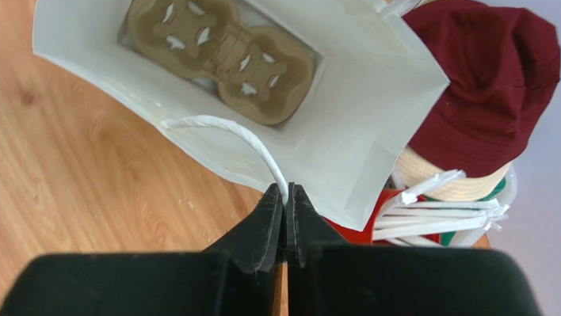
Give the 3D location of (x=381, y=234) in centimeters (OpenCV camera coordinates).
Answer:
(11.8, 9.0, 39.9)

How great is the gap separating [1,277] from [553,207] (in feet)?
2.456

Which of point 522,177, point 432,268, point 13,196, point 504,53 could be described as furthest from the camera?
point 522,177

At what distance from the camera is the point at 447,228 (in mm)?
363

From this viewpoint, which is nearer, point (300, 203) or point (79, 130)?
point (300, 203)

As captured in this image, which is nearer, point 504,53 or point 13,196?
point 13,196

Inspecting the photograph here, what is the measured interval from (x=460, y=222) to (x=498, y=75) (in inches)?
6.28

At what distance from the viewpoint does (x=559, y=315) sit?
2.073ft

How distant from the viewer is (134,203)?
14.91 inches

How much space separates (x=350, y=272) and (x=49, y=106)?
0.405m

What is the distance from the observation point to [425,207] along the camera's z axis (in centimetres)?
38.2

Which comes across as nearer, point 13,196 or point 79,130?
point 13,196

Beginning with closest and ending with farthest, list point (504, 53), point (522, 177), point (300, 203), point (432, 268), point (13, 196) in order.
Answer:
point (432, 268)
point (300, 203)
point (13, 196)
point (504, 53)
point (522, 177)

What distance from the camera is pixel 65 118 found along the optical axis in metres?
0.356

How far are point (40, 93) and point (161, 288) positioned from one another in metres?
0.400

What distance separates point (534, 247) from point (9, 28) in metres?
0.836

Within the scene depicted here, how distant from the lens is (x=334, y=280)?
3.3 cm

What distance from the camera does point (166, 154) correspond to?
401 mm

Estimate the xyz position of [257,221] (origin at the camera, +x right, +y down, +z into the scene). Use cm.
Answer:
(-0.7, 1.8, 9.9)

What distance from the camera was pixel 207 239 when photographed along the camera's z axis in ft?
1.352

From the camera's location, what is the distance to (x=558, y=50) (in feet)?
1.213

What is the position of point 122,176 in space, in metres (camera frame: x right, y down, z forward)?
(-0.173, 0.020, 0.376)

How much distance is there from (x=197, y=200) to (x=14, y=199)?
17.7 cm
